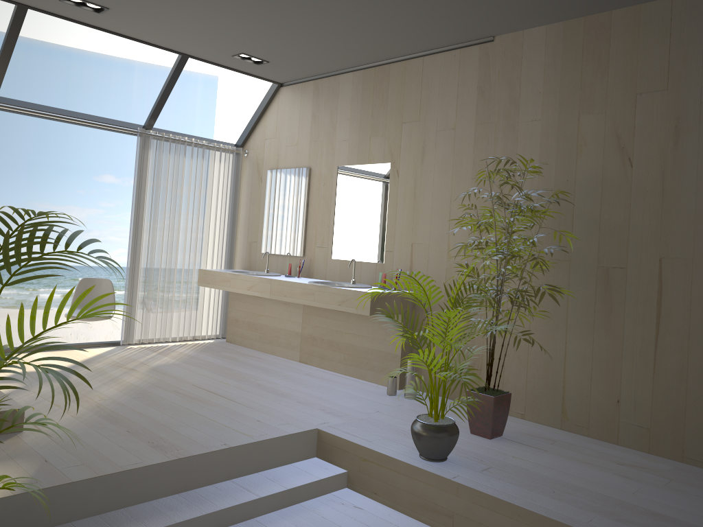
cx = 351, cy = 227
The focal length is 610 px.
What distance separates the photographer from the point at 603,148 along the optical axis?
3.93 m

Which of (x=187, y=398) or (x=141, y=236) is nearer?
(x=187, y=398)

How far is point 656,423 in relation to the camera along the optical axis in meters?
3.59

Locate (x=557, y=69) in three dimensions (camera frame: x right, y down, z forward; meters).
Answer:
(1.42, -1.09, 4.19)

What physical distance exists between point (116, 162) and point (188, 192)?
10.3m

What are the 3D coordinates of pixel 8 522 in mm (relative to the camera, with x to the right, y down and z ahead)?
(-1384, 1193, 2453)

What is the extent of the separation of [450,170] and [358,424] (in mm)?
2070

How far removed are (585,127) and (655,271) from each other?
1.03 m

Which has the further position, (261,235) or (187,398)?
(261,235)

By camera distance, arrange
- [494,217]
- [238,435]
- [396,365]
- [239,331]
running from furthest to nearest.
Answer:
[239,331]
[396,365]
[494,217]
[238,435]

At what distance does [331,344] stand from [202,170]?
7.65 ft

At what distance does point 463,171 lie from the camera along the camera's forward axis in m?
4.68

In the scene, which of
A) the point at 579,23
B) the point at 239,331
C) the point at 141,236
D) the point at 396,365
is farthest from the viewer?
the point at 239,331

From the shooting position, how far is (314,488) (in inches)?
129

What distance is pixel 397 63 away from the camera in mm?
5237

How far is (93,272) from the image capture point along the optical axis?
15.2 m

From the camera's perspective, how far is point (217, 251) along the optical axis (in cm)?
647

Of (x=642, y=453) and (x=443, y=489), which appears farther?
(x=642, y=453)

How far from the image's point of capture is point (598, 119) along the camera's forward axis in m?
3.97

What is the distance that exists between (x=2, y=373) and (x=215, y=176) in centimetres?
280

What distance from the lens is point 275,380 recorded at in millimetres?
4842

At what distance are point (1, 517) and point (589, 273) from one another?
11.2ft

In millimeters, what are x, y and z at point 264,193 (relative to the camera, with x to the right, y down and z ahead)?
(-918, -358, 6421)
